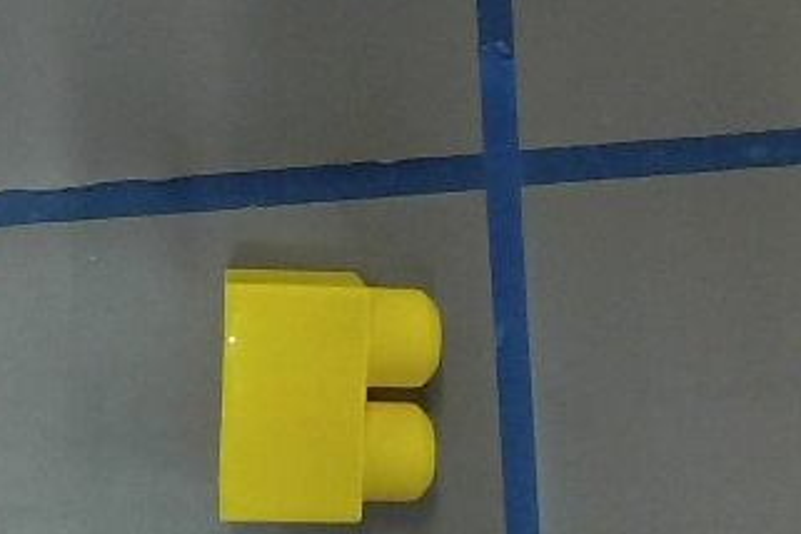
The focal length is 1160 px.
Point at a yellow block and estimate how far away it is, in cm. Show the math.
Location: (313, 450)
Opposite edges: (326, 520), (334, 274)
Apparent size = √((334 - 326)² + (520 - 274)²) = 246 px
True size ≈ 6.4 cm
Depth = focal length · true size / apparent size = 1160 · 6.4 / 246 = 30.2 cm
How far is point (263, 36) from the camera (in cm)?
31.8
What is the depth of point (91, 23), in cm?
31.4
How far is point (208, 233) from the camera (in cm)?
32.3
